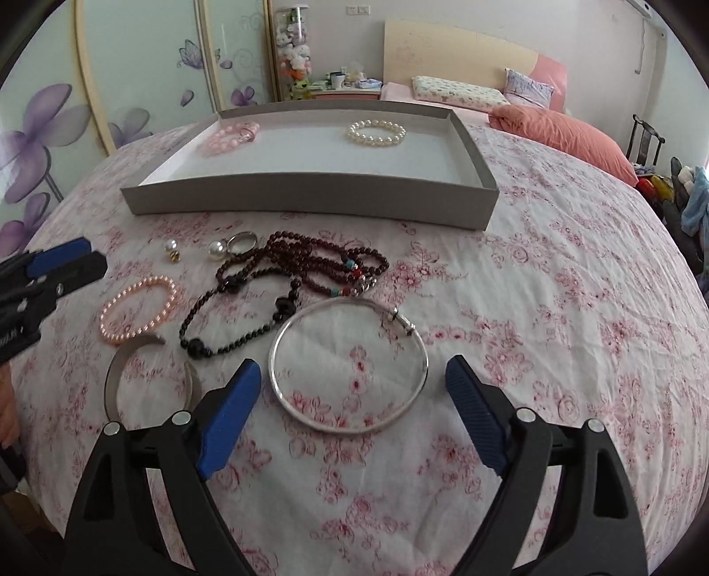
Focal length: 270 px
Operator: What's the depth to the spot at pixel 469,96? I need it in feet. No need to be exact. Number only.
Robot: 4
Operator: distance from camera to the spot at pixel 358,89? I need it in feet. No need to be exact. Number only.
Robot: 5
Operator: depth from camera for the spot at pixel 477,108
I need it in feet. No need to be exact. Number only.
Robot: 4
